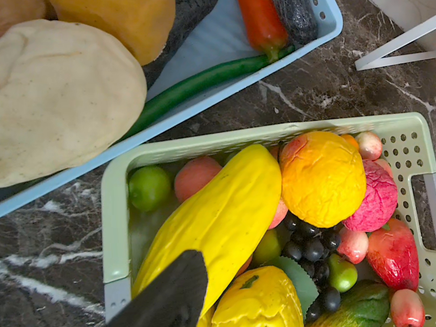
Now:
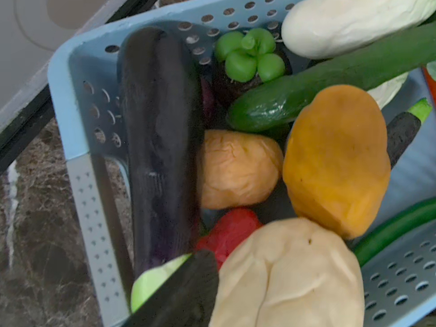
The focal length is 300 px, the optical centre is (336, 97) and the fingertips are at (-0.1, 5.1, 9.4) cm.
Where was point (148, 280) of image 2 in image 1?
out of view
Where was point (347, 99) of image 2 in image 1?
out of view
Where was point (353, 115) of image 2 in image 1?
out of view
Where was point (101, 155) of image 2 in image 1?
out of view
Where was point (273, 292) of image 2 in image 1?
[31, 50]
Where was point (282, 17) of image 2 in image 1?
out of view
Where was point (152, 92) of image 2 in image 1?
out of view
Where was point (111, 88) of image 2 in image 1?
out of view
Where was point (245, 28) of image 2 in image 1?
out of view
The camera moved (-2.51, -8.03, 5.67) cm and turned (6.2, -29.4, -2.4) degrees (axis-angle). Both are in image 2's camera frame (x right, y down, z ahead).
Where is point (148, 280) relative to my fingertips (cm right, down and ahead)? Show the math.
Match in image 1: out of view, so can't triangulate
Estimated depth ~ 13.5 cm
Right of the camera ~ -8.5 cm
Down from the camera ~ 7.7 cm
From the fingertips = (right, down, depth) - fingertips = (-8.5, 7.7, 13.5) - (-0.1, 5.1, 9.4) = (-8.4, 2.6, 4.1) cm
Between the fingers? no
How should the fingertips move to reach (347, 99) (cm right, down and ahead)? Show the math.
Match in image 1: out of view, so can't triangulate
Estimated depth ~ 16.0 cm
Right of the camera = (x - centre x) * depth / focal length = (347 - 336) * 16.0 / 300 = 0.6 cm
Down from the camera = (y - centre y) * depth / focal length = (99 - 97) * 16.0 / 300 = 0.1 cm
From the fingertips = (right, down, depth) - fingertips = (0.6, 0.1, 16.0) - (-0.1, 5.1, 9.4) = (0.7, -5.0, 6.6) cm
Between the fingers? no
